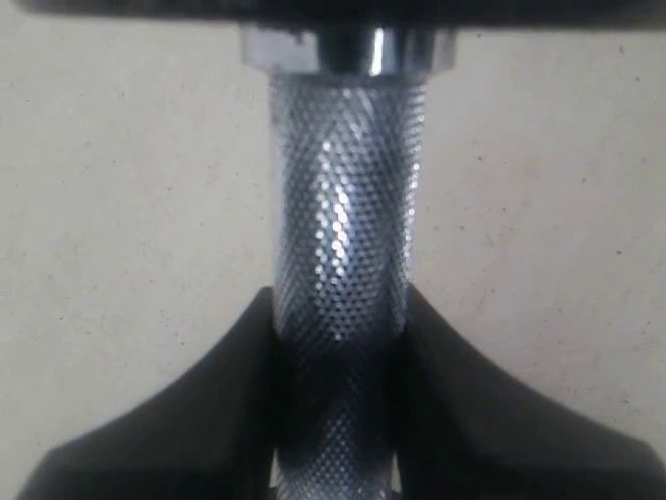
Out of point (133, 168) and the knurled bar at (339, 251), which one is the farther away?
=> Point (133, 168), it's more distant.
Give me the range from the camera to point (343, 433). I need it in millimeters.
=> Close to 94 millimeters.
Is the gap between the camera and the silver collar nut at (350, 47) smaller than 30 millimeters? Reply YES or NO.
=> NO.
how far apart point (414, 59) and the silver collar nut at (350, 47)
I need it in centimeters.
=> I get 1.1 centimeters.
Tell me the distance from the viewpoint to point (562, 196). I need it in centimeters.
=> 17.7 centimeters from the camera.
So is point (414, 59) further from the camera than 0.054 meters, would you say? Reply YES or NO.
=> YES.
